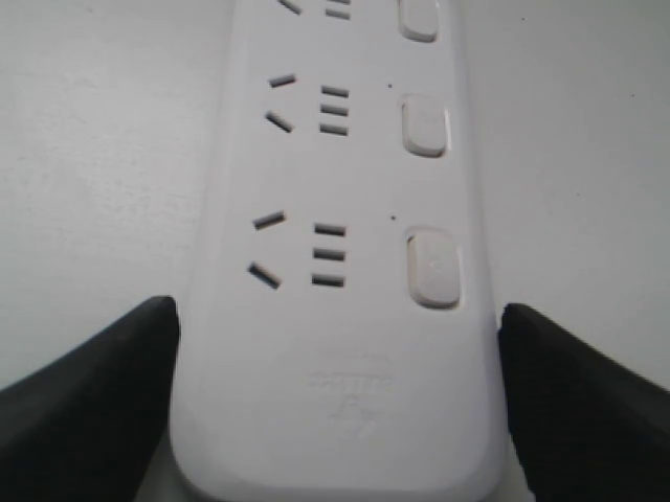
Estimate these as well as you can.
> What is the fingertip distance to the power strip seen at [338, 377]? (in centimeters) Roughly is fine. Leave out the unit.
3
